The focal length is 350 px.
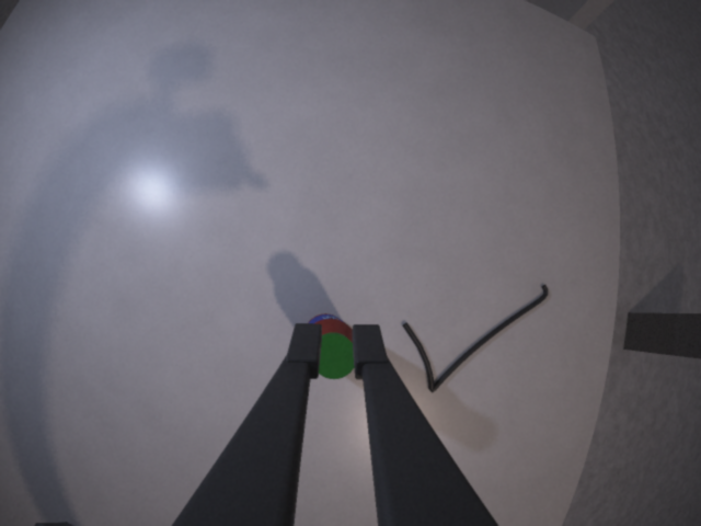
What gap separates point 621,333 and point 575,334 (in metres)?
1.305

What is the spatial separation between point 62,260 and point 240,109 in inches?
10.86

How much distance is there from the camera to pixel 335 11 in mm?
386

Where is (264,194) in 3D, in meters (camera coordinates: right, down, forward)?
(-0.089, -0.071, 0.355)

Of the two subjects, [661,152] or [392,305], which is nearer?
[392,305]

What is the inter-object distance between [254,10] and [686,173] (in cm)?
244.2

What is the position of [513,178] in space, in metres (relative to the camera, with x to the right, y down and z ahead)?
(0.197, -0.103, 0.390)

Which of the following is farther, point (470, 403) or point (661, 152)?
point (661, 152)

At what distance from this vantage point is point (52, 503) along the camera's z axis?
0.281 m

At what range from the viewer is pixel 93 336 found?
318 millimetres

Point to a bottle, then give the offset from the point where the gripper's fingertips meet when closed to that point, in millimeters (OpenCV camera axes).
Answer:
[335, 346], offset (-4, 26, 83)

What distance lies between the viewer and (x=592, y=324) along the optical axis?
0.387 meters

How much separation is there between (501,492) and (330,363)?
0.329 metres

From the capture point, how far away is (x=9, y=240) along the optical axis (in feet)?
1.017

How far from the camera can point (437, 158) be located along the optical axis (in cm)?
38.0

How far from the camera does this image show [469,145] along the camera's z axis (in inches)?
15.24

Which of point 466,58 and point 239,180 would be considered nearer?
point 239,180

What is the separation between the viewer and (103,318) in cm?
32.2
